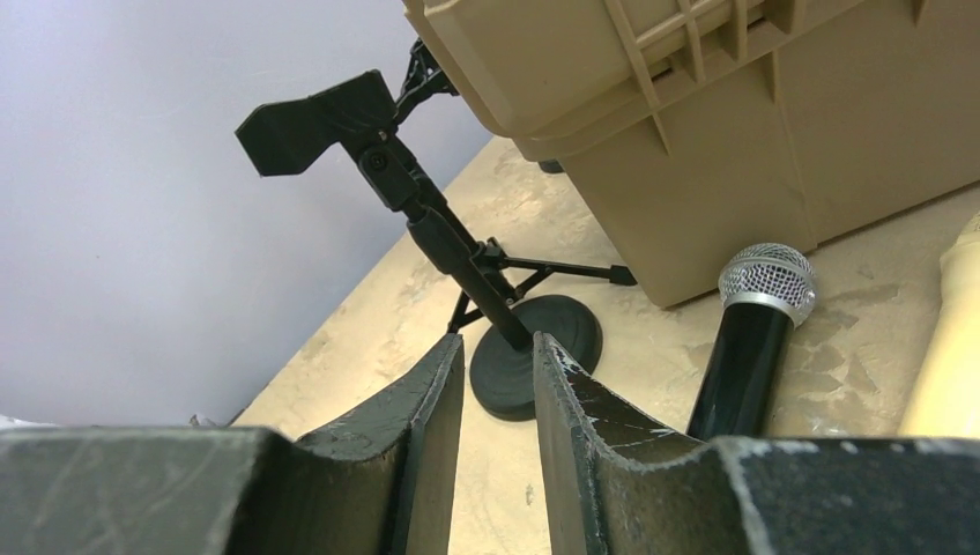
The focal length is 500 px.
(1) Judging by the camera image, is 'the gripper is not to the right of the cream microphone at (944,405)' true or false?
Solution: true
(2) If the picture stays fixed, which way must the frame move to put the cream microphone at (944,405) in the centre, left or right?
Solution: right
